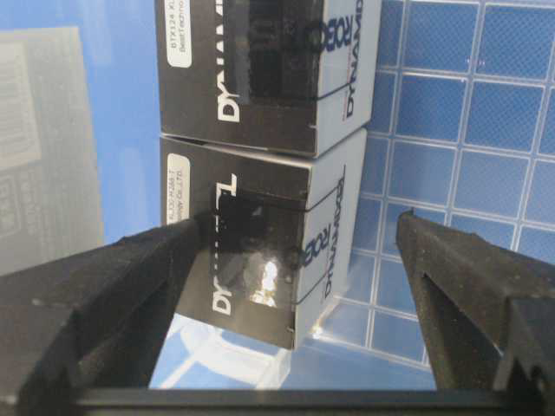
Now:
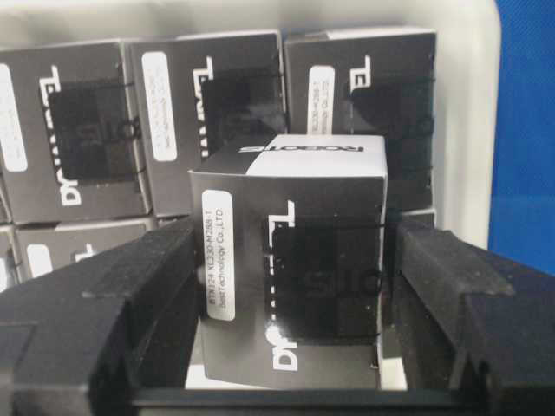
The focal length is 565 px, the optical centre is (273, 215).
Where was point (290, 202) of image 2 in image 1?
moved
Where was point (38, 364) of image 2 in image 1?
on the gripper
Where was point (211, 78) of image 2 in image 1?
out of view
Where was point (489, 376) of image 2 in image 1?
on the gripper
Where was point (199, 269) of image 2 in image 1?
moved
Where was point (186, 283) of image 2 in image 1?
on the gripper
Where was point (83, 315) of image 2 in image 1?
on the gripper
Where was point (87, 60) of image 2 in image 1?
out of view
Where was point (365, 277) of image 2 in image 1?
moved
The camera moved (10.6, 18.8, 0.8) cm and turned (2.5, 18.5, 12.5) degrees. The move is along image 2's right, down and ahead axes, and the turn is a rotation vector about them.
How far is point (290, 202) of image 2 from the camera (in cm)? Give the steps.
In image 1: it moved, so can't triangulate
Estimated depth ≈ 13.1 cm
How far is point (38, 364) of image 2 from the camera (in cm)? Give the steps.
In image 1: it moves with the camera, so can't triangulate
Estimated depth ≈ 8.0 cm
